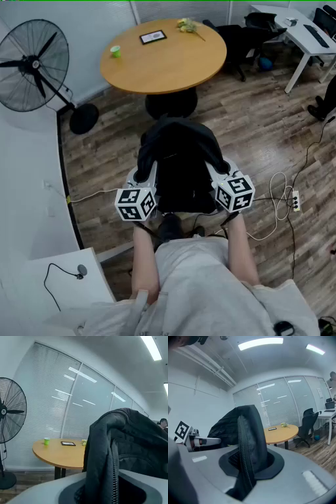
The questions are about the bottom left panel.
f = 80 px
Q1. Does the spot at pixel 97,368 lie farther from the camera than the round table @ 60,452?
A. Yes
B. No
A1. A.

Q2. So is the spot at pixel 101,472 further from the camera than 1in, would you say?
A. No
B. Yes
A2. B.

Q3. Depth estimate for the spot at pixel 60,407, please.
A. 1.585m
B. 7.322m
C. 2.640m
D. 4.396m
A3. A.

